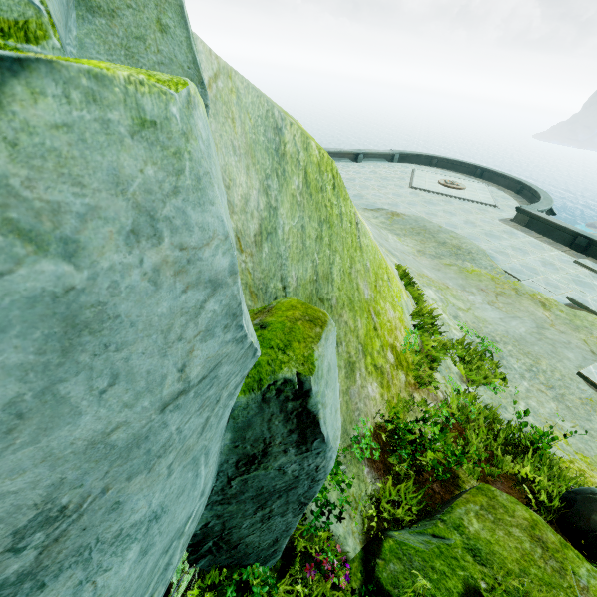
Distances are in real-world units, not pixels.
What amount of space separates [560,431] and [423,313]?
3.60 m

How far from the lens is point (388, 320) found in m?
5.62

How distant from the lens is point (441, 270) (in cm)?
1157

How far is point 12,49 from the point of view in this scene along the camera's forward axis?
91 centimetres

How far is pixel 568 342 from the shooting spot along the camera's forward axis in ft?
30.2

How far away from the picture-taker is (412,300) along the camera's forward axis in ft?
24.1

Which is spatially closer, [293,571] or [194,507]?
[194,507]

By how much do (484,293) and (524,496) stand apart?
24.3 ft

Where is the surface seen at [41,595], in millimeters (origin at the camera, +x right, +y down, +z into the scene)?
(-1001, 1154, 1234)

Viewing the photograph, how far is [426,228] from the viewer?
49.3ft

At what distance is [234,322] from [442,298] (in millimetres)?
9223

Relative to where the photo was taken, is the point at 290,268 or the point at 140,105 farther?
the point at 290,268

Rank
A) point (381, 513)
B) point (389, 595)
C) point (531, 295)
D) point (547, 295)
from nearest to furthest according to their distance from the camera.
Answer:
point (389, 595)
point (381, 513)
point (531, 295)
point (547, 295)

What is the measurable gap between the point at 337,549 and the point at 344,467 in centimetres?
93

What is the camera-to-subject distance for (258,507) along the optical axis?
9.30 ft

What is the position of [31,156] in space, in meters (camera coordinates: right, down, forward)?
(-0.55, -0.30, 0.65)

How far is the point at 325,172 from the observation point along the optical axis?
418 cm

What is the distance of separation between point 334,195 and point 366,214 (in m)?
12.4

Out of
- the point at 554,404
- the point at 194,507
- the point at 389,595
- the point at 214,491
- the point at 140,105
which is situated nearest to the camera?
the point at 140,105

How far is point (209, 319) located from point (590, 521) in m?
5.48

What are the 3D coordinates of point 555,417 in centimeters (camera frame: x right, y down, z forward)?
(544, 252, 688)

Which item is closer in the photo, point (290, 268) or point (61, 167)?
point (61, 167)

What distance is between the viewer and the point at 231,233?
1.21 meters
